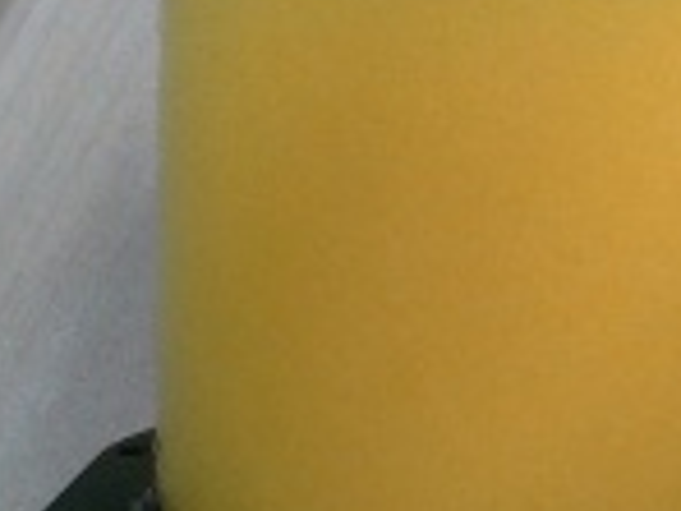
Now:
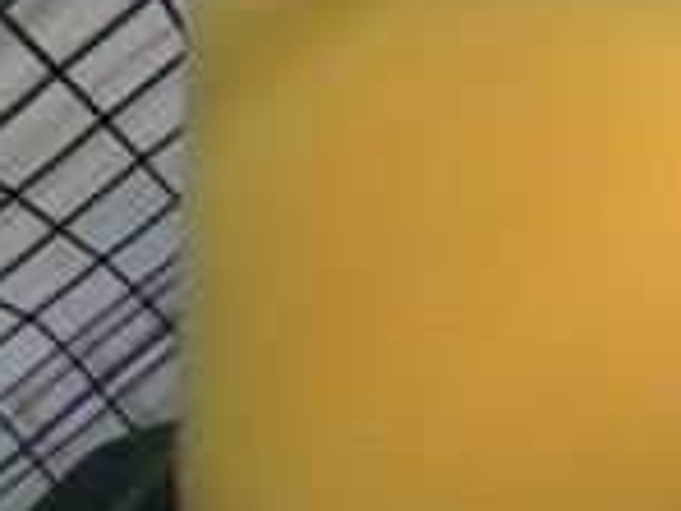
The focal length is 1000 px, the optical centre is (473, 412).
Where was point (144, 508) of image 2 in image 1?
on the gripper
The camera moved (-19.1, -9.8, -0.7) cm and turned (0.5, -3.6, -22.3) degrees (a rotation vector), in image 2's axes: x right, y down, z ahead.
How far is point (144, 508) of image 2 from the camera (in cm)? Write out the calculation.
Same point in image 1: it moves with the camera, so can't triangulate
Depth ≈ 7.7 cm
